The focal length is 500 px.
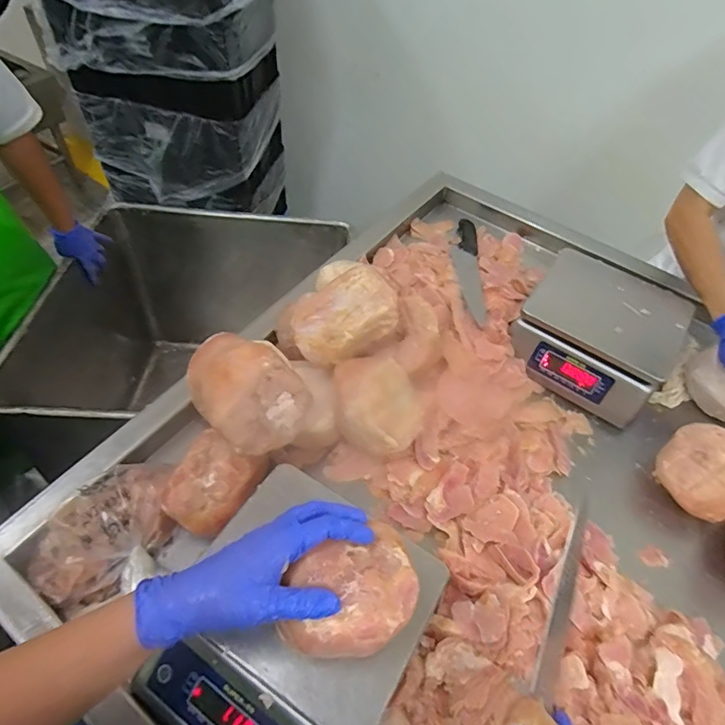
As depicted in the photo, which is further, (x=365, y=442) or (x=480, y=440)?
(x=480, y=440)

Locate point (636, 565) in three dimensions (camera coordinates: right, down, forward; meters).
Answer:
(0.380, 0.282, 0.700)

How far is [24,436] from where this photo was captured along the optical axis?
1114 millimetres

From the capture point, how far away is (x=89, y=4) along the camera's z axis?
120.1 centimetres

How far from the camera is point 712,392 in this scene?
781 mm

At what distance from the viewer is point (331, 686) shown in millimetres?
463

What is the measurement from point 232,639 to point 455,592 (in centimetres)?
24.9

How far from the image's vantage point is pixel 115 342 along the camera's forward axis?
150.1 cm

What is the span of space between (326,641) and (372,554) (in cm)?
7.6

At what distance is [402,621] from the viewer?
1.386 feet

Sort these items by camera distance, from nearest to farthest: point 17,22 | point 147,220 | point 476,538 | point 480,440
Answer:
point 476,538 < point 480,440 < point 147,220 < point 17,22

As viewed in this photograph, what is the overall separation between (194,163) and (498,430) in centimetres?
119.9

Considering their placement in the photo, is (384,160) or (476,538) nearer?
(476,538)

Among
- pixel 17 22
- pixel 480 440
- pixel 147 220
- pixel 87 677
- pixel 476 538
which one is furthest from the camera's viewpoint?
pixel 17 22

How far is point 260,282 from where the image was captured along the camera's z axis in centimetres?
147.3

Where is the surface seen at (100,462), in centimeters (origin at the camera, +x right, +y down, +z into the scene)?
(-32.9, 12.6, 63.2)

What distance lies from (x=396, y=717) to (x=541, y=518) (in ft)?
0.952

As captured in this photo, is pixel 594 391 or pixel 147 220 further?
pixel 147 220

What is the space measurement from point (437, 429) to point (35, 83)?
88.97 inches

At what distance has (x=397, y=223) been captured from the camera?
0.973 metres

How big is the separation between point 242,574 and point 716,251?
0.867 metres

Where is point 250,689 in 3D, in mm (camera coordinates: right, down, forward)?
(-103, 302, 466)

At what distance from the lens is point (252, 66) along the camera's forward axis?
133.5 centimetres
